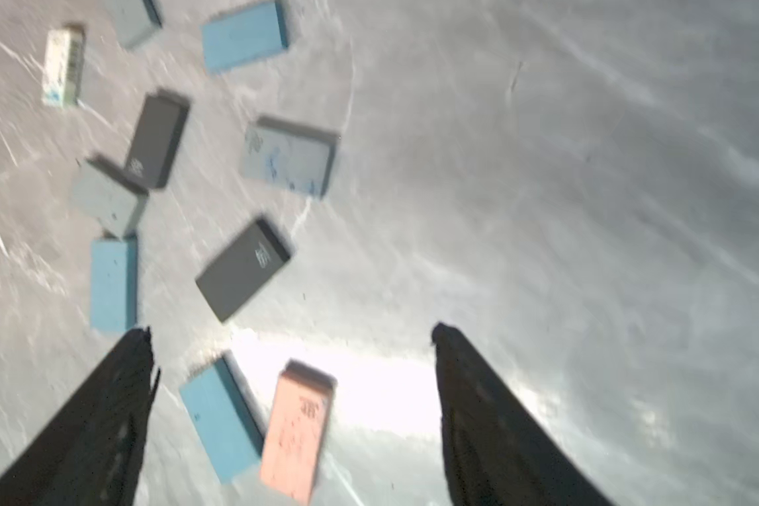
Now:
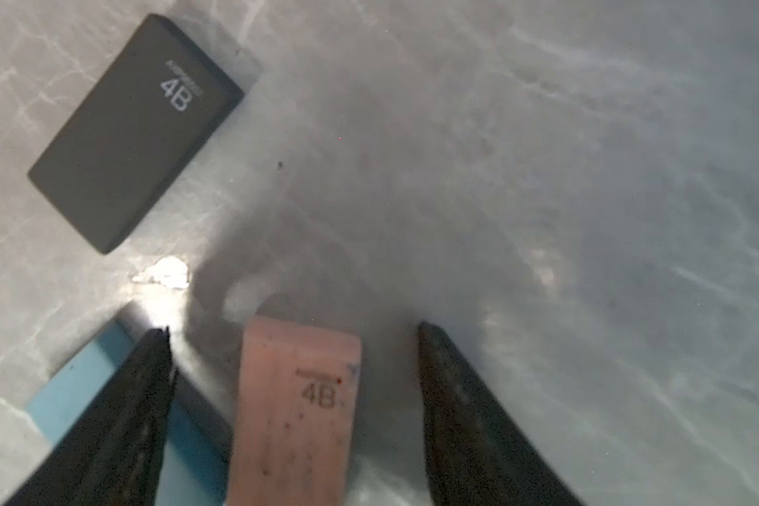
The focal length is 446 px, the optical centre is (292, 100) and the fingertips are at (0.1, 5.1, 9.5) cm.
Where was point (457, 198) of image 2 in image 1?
[382, 328]
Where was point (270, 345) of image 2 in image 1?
[289, 383]
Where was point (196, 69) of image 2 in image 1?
[270, 248]
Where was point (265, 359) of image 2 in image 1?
[286, 389]
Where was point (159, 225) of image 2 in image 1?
[246, 314]
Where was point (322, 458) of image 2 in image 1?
[306, 443]
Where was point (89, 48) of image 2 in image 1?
[226, 225]
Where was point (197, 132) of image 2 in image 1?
[267, 275]
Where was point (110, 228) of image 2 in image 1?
[225, 312]
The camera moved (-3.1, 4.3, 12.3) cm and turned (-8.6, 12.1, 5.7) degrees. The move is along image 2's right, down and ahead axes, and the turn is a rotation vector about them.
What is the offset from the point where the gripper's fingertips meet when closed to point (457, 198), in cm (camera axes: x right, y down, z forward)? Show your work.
In image 1: (382, 328)
Lens distortion: small
Without the rotation = (382, 328) rotated by (8.6, -12.1, -5.7) degrees = (301, 240)
Parallax in x = 301 − 457 = -156 px
Pixels from centre = 301 − 292 = 9 px
Depth = (focal length × move right − pixels from centre × move ahead) ÷ parallax = (446 × (-3.1) − 9 × 12.3) ÷ (-156) = (-1382.6 − 110.7) ÷ (-156) = -1493.3 ÷ (-156) = 9.6 cm
Right of the camera = (x − centre x) × depth ÷ focal length = (457 − 292) × 9.6 ÷ 446 = 3.6 cm
Down from the camera = (y − centre y) × depth ÷ focal length = (198 − 100) × 9.6 ÷ 446 = 2.1 cm
Offset = (right, down, depth) − fingertips = (3.6, 2.1, 9.6) − (0.1, 5.1, 9.5) = (3.5, -3.0, 0.1) cm
Is that point where the fingertips would close? no
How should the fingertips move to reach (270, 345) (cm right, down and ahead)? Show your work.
In image 1: (289, 383)
Lens distortion: small
Without the rotation = (289, 383) rotated by (8.6, -12.1, -5.7) degrees = (221, 304)
Parallax in x = 221 − 270 = -49 px
Pixels from centre = 221 − 292 = -71 px
Depth = (focal length × move right − pixels from centre × move ahead) ÷ parallax = (446 × (-3.1) − (-71) × 12.3) ÷ (-49) = (-1382.6 − (-873.3)) ÷ (-49) = -509.3 ÷ (-49) = 10.4 cm
Right of the camera ≈ -0.5 cm
Down from the camera ≈ 5.4 cm
Offset = (right, down, depth) − fingertips = (-0.5, 5.4, 10.4) − (0.1, 5.1, 9.5) = (-0.6, 0.3, 0.9) cm
Is that point where the fingertips would close? maybe
